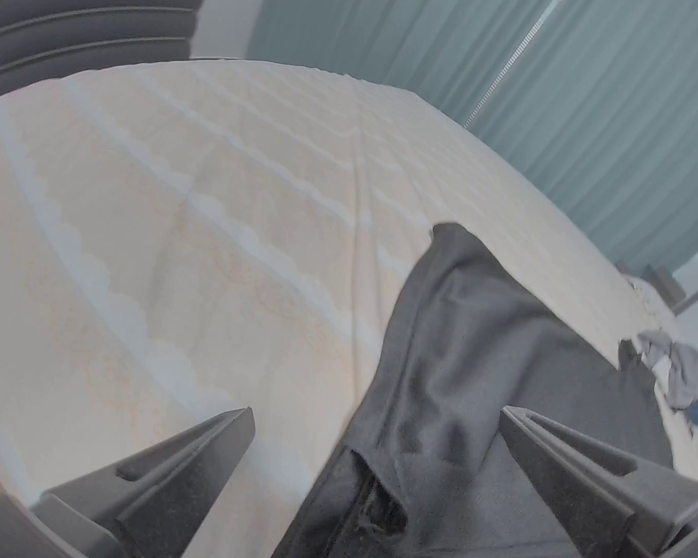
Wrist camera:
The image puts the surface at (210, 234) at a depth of 14.0 cm.
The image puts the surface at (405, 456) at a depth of 10.4 cm.
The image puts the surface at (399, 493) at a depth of 9.2 cm.
